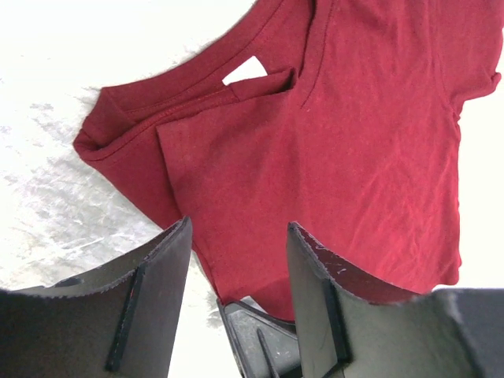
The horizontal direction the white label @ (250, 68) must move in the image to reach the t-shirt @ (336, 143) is right.
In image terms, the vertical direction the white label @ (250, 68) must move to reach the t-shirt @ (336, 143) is down.
